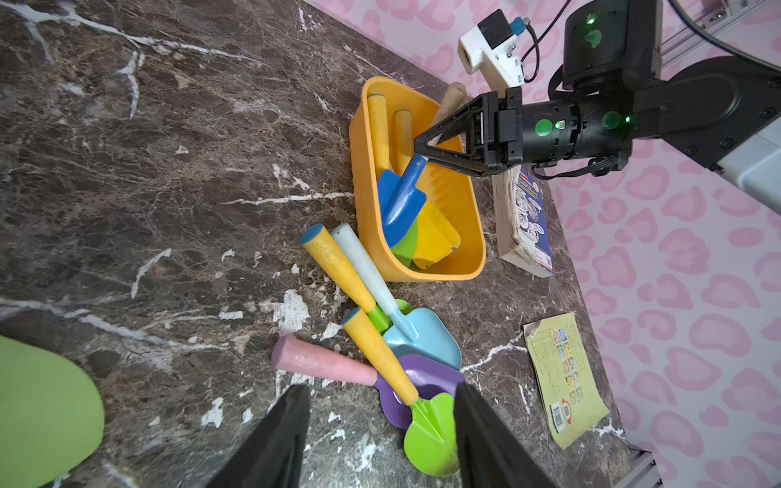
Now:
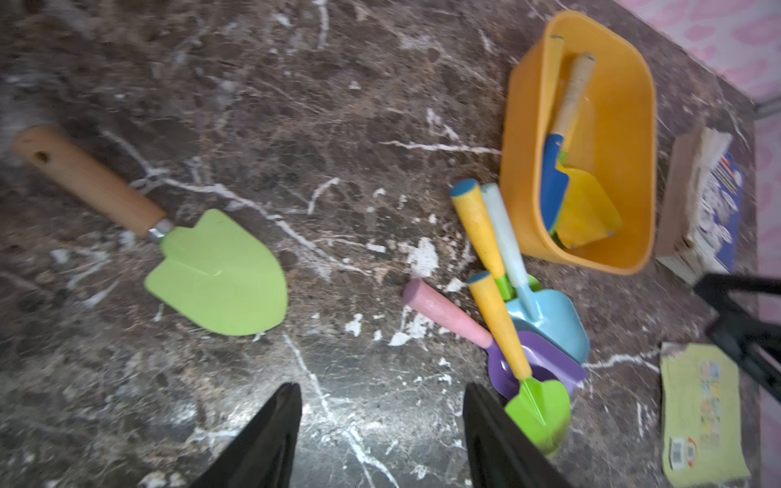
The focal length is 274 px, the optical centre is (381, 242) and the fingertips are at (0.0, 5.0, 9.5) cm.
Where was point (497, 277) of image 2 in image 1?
[369, 311]
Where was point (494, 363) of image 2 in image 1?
[386, 397]
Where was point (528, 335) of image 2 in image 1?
[410, 358]
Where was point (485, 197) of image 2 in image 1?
[338, 237]
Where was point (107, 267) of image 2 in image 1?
out of view
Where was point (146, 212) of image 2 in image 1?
out of view
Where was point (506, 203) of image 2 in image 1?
[361, 239]
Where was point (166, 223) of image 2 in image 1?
out of view
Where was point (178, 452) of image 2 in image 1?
out of view
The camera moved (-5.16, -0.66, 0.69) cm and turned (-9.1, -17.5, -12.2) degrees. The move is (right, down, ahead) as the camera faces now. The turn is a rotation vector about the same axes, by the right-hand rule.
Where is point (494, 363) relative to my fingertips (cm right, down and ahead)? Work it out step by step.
In image 1: (386, 397)
Lens distortion: small
With the camera's turn undone = (386, 397) rotated by (9.1, 17.5, 12.2) degrees = (441, 354)
Disparity in x = 441 - 494 = -53 px
Pixels from centre = 441 - 381 = 60 px
Depth = (focal length · move right - pixels from centre · move ahead) / disparity = (274 · (-5.16) - 60 · 0.69) / (-53) = (-1413.84 - 41.4) / (-53) = -1455.24 / (-53) = 27.5 cm
Right of the camera ≈ 11.3 cm
Down from the camera ≈ 11.3 cm
Offset = (right, down, depth) - fingertips = (11.3, 11.3, 27.5) - (0.0, 5.0, 9.5) = (11.3, 6.3, 18.0) cm
Between the fingers? no
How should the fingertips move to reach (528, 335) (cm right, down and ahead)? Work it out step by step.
In image 1: (410, 358)
Lens distortion: small
With the camera's turn undone = (410, 358) rotated by (9.1, 17.5, 12.2) degrees = (474, 328)
Disparity in x = 474 - 528 = -54 px
Pixels from centre = 474 - 381 = 93 px
Depth = (focal length · move right - pixels from centre · move ahead) / disparity = (274 · (-5.16) - 93 · 0.69) / (-54) = (-1413.84 - 64.17) / (-54) = -1478.01 / (-54) = 27.4 cm
Right of the camera ≈ 14.7 cm
Down from the camera ≈ 8.7 cm
Offset = (right, down, depth) - fingertips = (14.7, 8.7, 27.4) - (0.0, 5.0, 9.5) = (14.7, 3.7, 17.9) cm
Between the fingers? no
